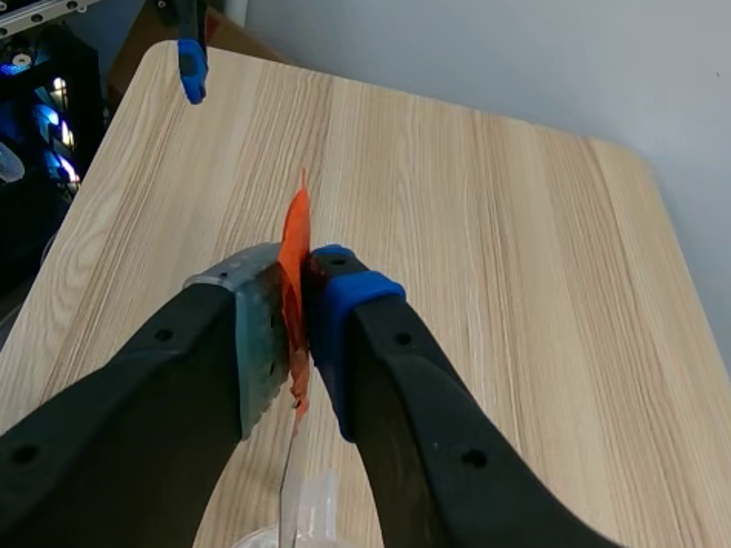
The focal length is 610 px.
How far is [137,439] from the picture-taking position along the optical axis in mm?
73

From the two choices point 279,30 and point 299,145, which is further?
point 279,30

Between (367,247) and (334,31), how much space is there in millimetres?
507

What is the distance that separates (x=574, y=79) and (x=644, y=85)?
3.22 inches

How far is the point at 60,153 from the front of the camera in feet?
3.763

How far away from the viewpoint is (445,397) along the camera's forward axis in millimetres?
76

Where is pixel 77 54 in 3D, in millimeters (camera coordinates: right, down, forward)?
(-471, -359, 963)

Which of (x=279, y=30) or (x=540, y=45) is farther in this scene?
(x=279, y=30)

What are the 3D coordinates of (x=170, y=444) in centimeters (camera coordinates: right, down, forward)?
(-2.6, 2.3, 8.2)

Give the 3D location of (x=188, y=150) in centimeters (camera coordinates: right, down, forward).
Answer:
(-16.6, -11.6, 55.9)

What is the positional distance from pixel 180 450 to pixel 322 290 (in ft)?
0.127

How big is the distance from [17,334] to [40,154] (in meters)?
0.884

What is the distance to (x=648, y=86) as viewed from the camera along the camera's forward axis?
0.688 metres

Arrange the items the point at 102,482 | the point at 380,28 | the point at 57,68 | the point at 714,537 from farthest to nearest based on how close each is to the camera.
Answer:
the point at 57,68
the point at 380,28
the point at 714,537
the point at 102,482

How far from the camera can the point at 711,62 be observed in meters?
0.636

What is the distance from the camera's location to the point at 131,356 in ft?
0.268

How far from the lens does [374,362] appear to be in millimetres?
87

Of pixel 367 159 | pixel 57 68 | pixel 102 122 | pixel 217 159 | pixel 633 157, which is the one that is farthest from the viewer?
pixel 102 122

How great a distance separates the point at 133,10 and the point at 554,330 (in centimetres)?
88.1

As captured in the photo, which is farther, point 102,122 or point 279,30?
point 102,122

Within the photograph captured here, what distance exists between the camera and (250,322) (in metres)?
0.105

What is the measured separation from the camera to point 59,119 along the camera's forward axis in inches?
42.88

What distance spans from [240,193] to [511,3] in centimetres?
43.0
